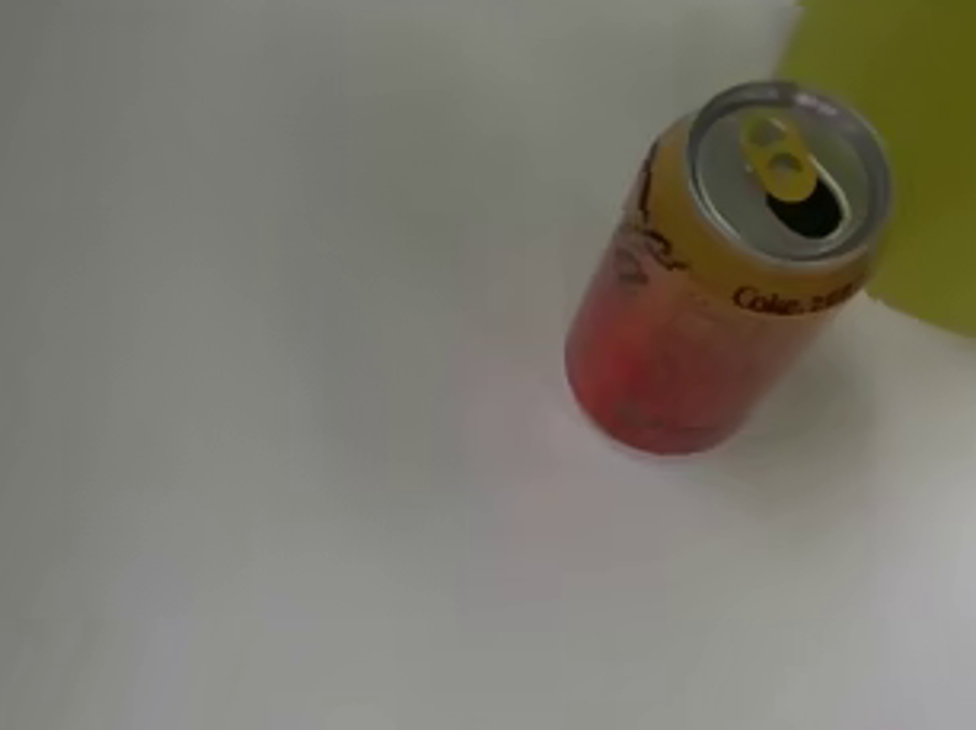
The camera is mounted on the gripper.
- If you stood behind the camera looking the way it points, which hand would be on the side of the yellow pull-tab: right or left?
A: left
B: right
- B
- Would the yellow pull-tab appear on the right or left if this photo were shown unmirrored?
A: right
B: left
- A
